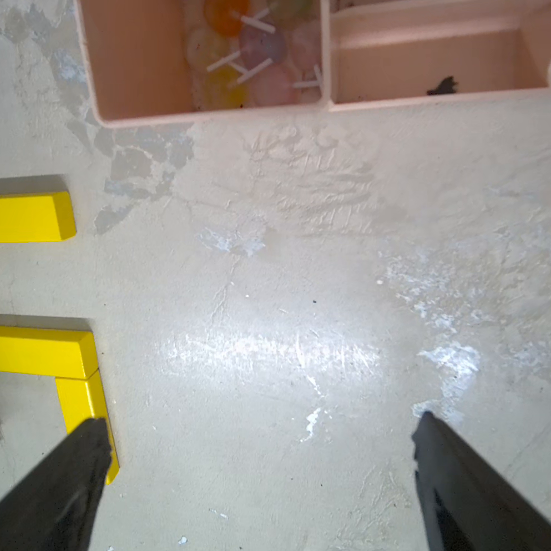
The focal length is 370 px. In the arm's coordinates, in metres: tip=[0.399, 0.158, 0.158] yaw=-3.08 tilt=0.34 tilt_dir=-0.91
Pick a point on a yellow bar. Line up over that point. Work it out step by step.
Yellow bar: at (31, 217)
Where the gripper would land: (308, 280)
Gap right in the picture: about -0.186 m
Gap up in the picture: about 0.032 m
Picture right, in the arm's axes = (cos(yaw), sin(yaw)) = (cos(-3.08), sin(-3.08)) = (-0.998, -0.062)
Picture up, in the arm's axes = (-sin(yaw), cos(yaw)) = (0.062, -0.998)
Move = gap right * picture right + gap up * picture up = -0.186 * (-0.998, -0.062) + 0.032 * (0.062, -0.998) = (0.188, -0.020) m
Goal = tip + move = (0.399, 0.158) + (0.188, -0.020) = (0.587, 0.138) m
Distance to move = sqrt(0.188^2 + (-0.020)^2) = 0.189 m
Already lined up (within 0.02 m)? 0.189 >= 0.02, so no
